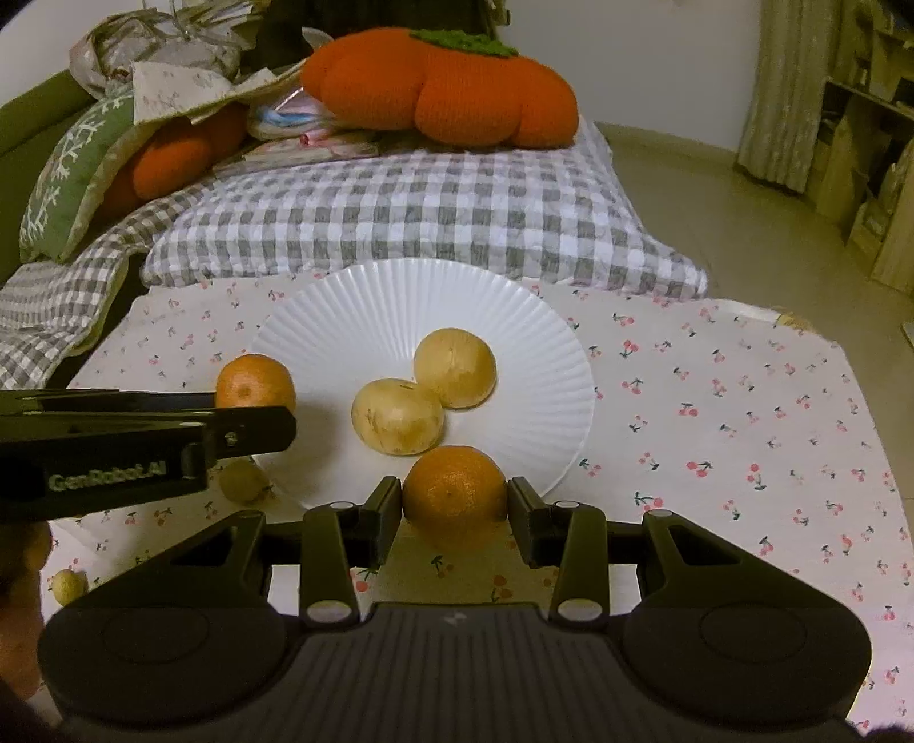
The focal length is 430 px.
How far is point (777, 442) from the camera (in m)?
0.237
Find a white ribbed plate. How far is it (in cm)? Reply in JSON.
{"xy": [353, 328], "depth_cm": 29.6}
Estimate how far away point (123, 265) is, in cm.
38.9
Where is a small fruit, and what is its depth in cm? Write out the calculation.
Pixel: (452, 362)
Edges: (424, 338), (488, 395)
Span in pixels = √((488 - 424)² + (395 - 338)²) = 86 px
Physical span ≈ 5.1 cm
Depth = focal length · physical span / span in pixels = 430 · 5.1 / 86 = 25.5 cm
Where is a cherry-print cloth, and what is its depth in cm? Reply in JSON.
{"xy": [731, 419], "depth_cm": 25.5}
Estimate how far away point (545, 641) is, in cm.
5.0
